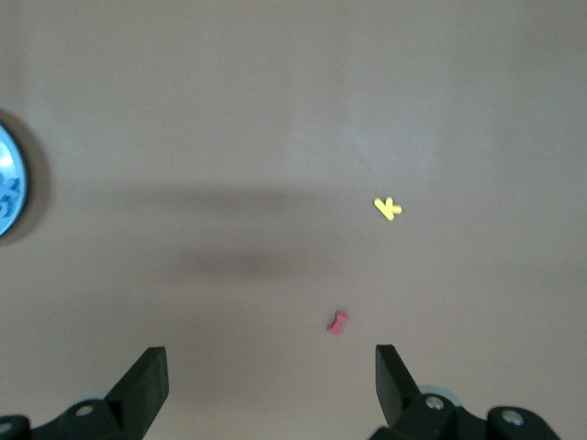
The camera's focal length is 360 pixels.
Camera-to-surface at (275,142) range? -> It's 0.466 meters away.
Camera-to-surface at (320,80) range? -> It's 0.452 meters away.
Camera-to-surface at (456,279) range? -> It's 0.482 meters away.
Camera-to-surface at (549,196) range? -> It's 0.461 meters away.
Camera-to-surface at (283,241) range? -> It's 0.484 meters away.
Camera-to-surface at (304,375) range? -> It's 0.511 meters away.
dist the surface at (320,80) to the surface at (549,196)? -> approx 0.336 meters
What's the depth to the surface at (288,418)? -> It's about 0.522 meters away.
